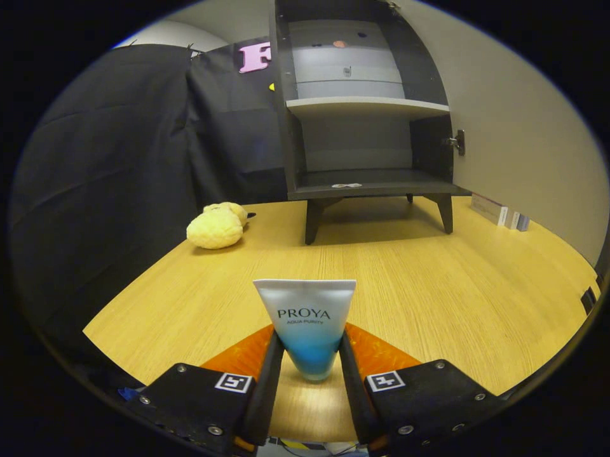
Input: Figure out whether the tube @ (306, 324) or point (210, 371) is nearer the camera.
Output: Point (210, 371).
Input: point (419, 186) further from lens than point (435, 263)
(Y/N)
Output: Y.
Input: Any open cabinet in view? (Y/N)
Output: Y.
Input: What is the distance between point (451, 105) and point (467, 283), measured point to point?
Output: About 35.9 cm.
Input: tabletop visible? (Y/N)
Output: Y.
